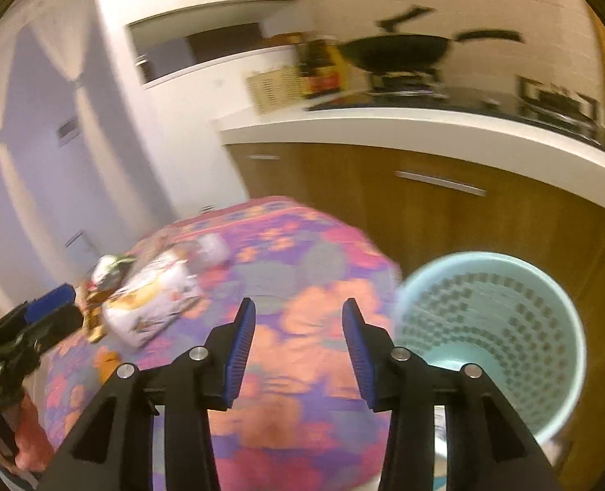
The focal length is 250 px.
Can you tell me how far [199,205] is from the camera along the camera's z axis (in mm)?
799

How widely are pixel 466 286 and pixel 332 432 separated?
28.9 cm

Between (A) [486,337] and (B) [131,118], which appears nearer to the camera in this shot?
(A) [486,337]

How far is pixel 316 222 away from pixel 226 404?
30.0cm

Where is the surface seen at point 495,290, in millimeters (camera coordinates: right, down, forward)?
(289, 67, 293)

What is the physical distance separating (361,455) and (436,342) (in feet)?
1.084

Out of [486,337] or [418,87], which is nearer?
[486,337]

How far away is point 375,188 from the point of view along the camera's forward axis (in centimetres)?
45.6

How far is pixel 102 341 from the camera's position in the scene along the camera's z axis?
273 millimetres

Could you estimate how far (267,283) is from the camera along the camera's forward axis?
0.923 feet

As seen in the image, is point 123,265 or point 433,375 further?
point 123,265

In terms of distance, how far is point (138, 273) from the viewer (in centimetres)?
26.4

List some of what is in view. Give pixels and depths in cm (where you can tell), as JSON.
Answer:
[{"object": "light-blue perforated basket", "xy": [490, 330], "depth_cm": 32.5}, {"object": "white wall", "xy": [56, 164]}, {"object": "white counter", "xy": [424, 134], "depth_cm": 30.3}, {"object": "bottle", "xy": [213, 249], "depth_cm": 29.8}]

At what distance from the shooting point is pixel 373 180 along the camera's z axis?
0.448 m

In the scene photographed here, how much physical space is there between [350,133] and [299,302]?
0.309 meters

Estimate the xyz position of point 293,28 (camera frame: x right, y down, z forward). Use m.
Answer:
(-0.041, -1.034, 0.870)

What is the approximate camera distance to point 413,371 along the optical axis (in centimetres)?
6.6

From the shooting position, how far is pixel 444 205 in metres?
0.360
